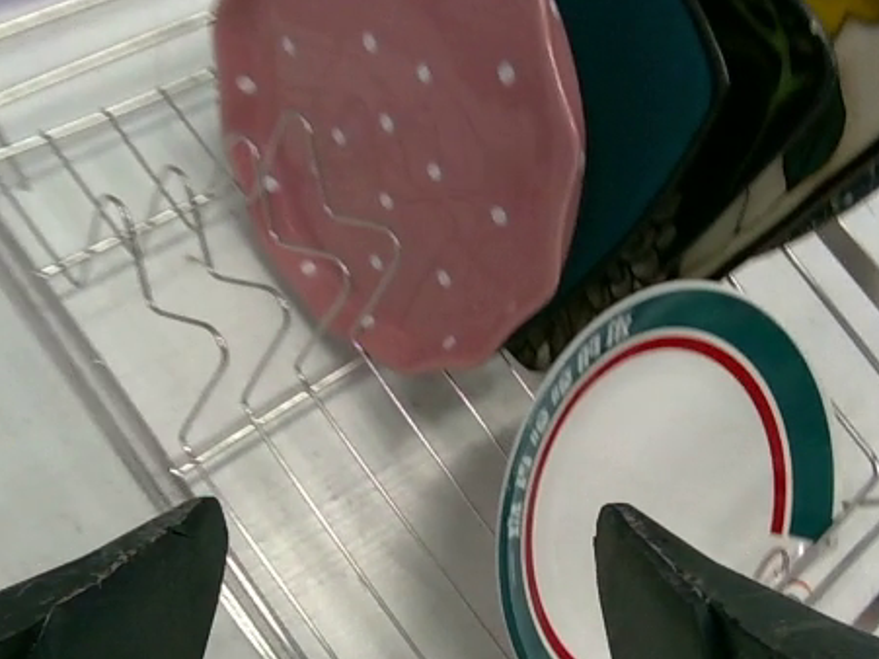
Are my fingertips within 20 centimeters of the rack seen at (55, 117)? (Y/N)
N
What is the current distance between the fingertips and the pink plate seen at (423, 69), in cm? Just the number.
19.5
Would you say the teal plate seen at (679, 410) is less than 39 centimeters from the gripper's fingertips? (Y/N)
Y
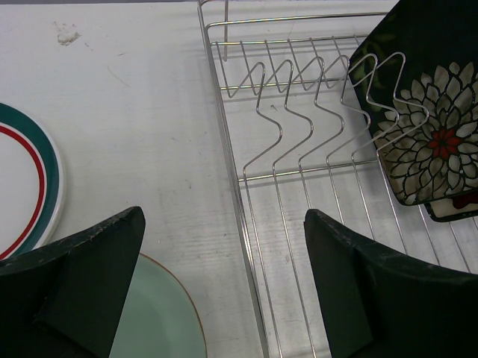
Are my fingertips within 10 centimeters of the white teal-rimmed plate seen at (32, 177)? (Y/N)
N
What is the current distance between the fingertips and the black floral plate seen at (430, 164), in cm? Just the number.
23.8
